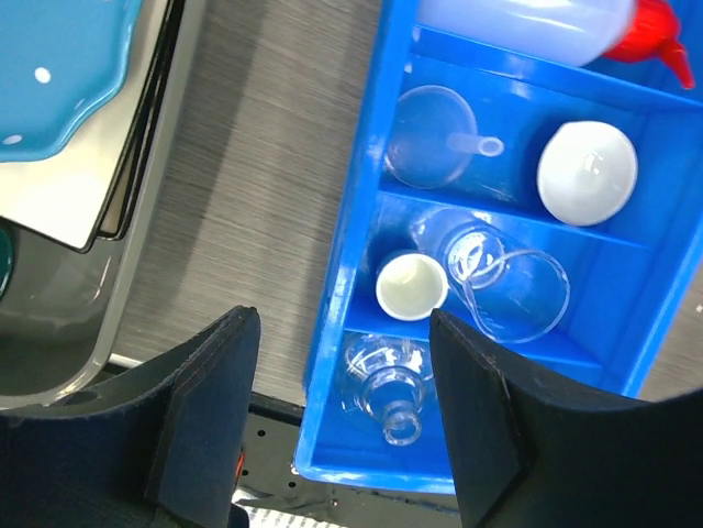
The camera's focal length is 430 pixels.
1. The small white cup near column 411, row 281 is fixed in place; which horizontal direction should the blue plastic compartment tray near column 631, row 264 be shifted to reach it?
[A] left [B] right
A
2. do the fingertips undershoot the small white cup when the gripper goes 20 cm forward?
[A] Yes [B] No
B
